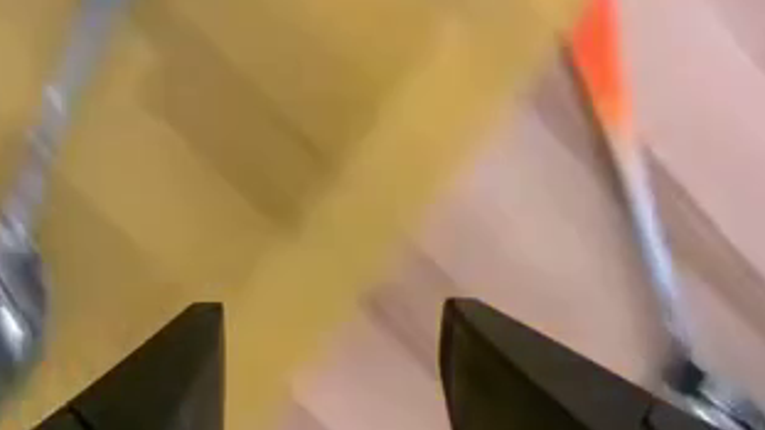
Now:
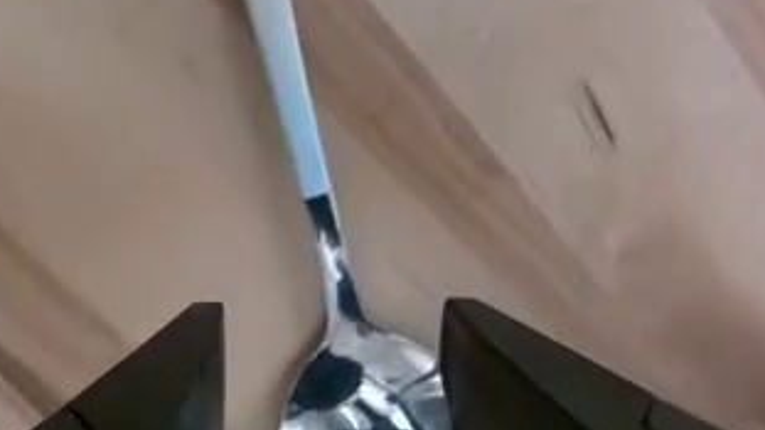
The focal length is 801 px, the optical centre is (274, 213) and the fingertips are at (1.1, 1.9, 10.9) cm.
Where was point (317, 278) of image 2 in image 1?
[661, 342]
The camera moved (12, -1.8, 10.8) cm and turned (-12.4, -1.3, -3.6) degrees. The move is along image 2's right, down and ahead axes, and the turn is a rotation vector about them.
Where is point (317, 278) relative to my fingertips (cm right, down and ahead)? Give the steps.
In image 1: (661, 342)
Lens distortion: small
With the camera's turn undone = (661, 342) rotated by (12.4, 1.3, 3.6) degrees = (674, 193)
Parallax in x = 674 - 317 = 357 px
Pixels from centre = 674 - 274 = 400 px
Depth = (focal length × move right - pixels from centre × move ahead) / parallax = (801 × 12 - 400 × 10.8) / 357 = (9612 - 4320) / 357 = 5292 / 357 = 14.8 cm
Right of the camera = (x - centre x) × depth / focal length = (317 - 274) × 14.8 / 801 = 0.8 cm
Down from the camera = (y - centre y) × depth / focal length = (278 - 213) × 14.8 / 801 = 1.2 cm
Offset = (right, down, depth) - fingertips = (0.8, 1.2, 14.8) - (1.1, 1.9, 10.9) = (-0.3, -0.7, 3.9) cm
Between the fingers? no
